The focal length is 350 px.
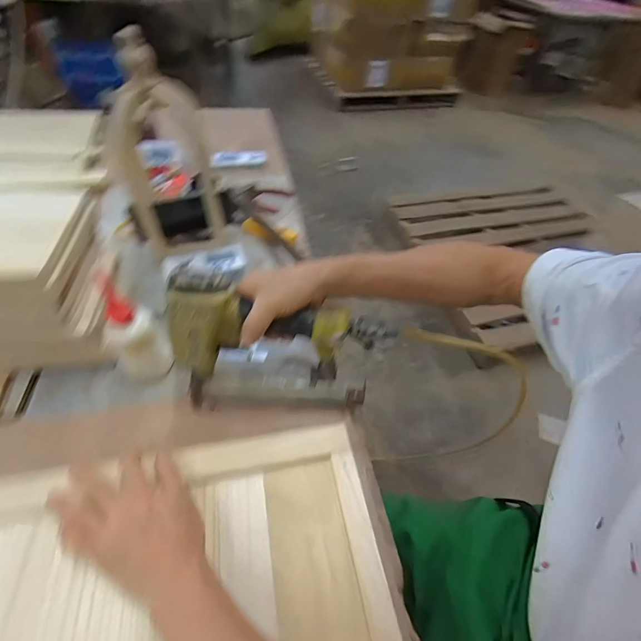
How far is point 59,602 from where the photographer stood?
313mm

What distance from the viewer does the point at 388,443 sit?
112.1 cm

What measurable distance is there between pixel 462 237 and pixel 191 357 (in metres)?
1.764

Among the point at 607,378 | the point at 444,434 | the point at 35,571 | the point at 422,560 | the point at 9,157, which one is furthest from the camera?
the point at 444,434

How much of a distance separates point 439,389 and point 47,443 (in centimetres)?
117.2

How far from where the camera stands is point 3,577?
318mm

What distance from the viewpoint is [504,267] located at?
14.33 inches

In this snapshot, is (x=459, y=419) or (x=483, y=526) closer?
(x=483, y=526)

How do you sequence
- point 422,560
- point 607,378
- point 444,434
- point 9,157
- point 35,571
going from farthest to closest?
point 444,434 > point 9,157 > point 422,560 > point 35,571 > point 607,378

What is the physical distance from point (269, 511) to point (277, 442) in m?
0.072

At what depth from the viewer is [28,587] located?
31.6cm

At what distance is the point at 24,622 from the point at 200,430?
0.207 meters

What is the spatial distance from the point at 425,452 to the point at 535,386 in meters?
0.487

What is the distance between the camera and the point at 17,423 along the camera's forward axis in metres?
0.422

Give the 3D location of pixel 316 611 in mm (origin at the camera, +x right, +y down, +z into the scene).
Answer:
(-4, 257, 307)

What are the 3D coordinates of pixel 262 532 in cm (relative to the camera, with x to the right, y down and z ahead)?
(-5.8, 21.3, 34.9)

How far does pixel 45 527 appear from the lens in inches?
13.44

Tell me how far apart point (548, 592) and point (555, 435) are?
43.10 inches

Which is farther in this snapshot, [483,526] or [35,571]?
[483,526]

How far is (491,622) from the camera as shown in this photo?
36.2 centimetres

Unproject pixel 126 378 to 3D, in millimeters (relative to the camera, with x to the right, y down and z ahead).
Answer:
(-263, 79, 472)

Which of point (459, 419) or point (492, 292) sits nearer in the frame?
point (492, 292)

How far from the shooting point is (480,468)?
3.537ft
